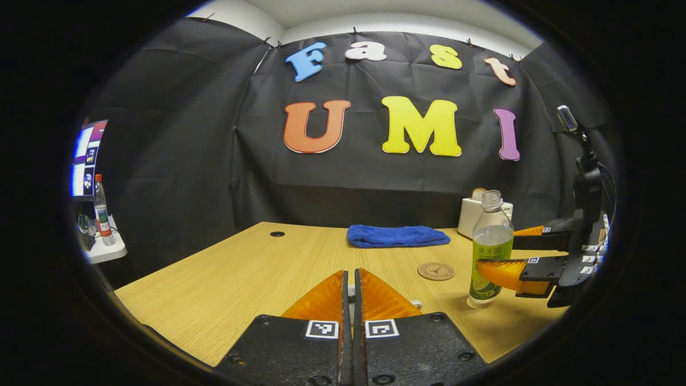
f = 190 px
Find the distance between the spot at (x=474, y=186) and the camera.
0.632 m
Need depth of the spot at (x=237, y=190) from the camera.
0.777 m
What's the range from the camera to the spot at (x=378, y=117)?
0.713 m
